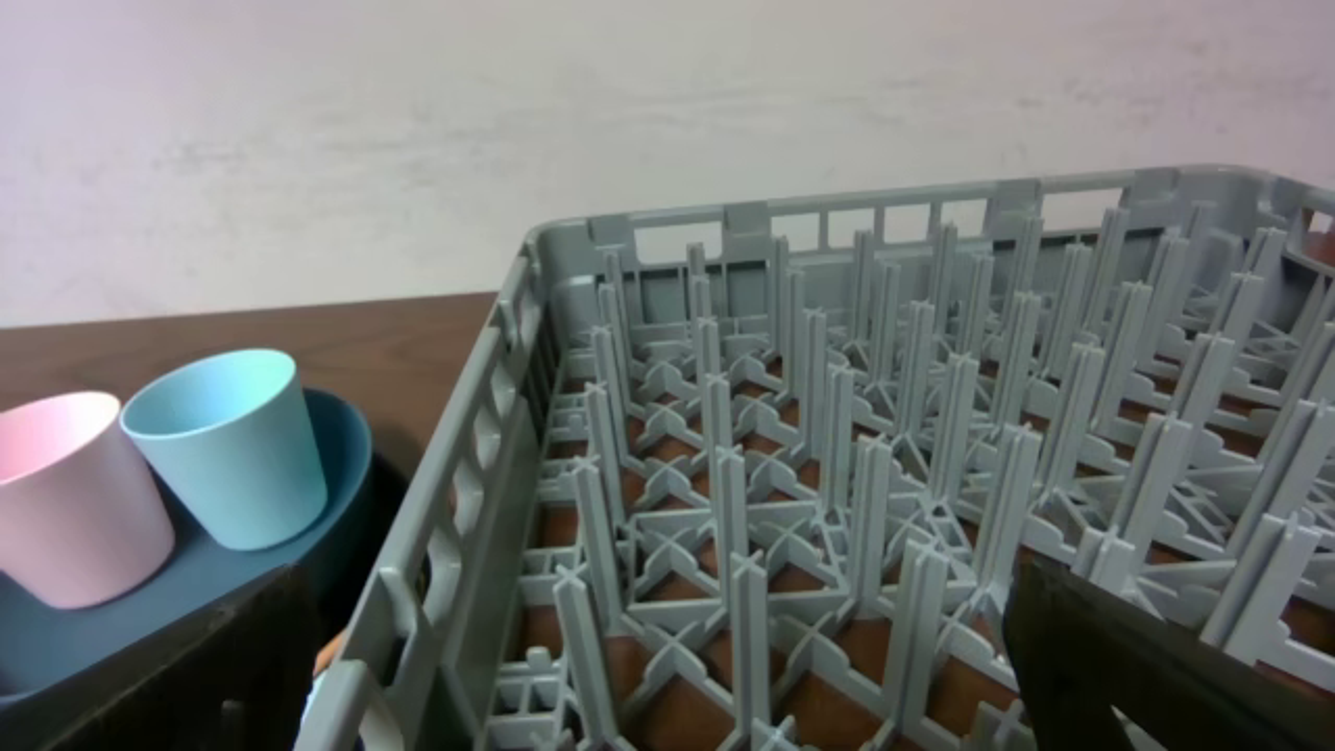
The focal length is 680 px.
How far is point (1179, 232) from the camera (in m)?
0.442
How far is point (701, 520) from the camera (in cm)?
32.1
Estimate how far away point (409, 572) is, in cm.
20.7
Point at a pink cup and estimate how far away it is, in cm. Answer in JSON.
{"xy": [74, 501], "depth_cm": 28.8}
